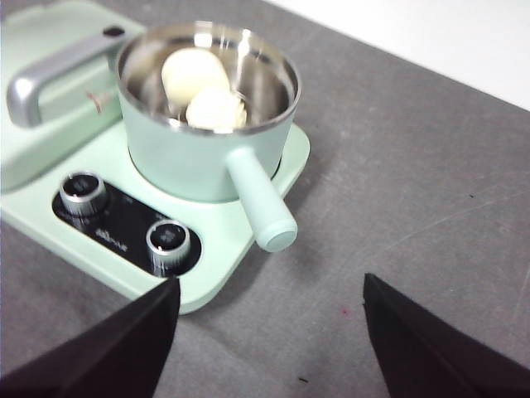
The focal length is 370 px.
| gripper approach offset of the steamer at (178, 162) | 7 inches. |
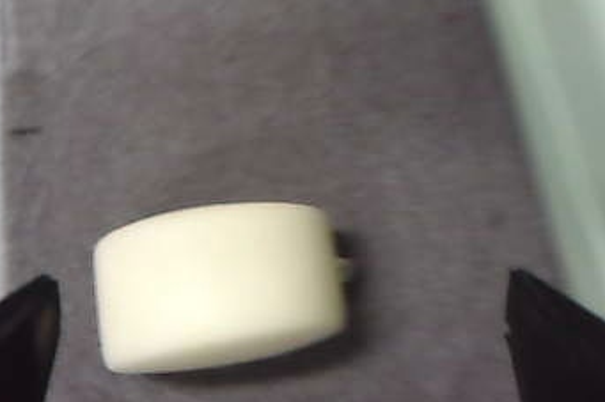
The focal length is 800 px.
| gripper approach offset of the smooth bun | 2 inches. |
